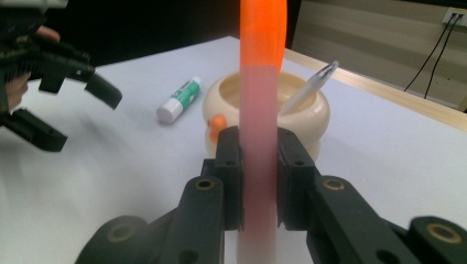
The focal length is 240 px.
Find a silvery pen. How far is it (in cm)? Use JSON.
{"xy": [308, 89], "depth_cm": 17.7}
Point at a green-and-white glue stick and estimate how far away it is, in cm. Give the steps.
Position in the image: (178, 99)
Endpoints: (173, 93), (187, 108)
Size in the image = √((187 - 173)² + (108 - 93)²) = 21 px
Real size ≈ 2.6 cm
Depth = focal length × real size / size in the image = 240 × 2.6 / 21 = 29.7 cm
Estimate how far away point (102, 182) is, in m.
0.237
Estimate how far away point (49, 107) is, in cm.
34.4
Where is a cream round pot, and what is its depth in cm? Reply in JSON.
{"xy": [305, 125], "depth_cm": 16.3}
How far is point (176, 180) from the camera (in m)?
0.240
